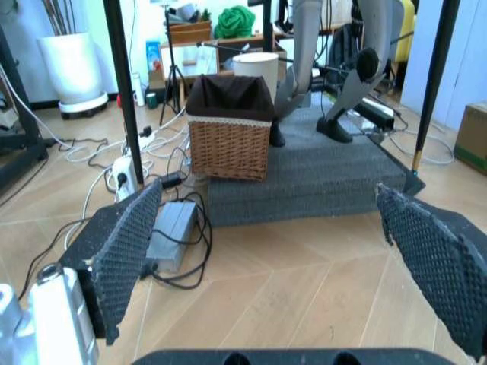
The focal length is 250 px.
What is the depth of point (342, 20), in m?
2.270
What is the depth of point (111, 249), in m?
0.078
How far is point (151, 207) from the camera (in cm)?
11.3
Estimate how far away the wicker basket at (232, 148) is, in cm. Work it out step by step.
True span ≈ 29.0 cm
Edges: (191, 145), (267, 151)
Apparent span = sqrt((267 - 191)^2 + (151 - 145)^2) = 76 px
Distance from the camera = focal length * true span / apparent span = 250 * 29.0 / 76 = 95.4 cm
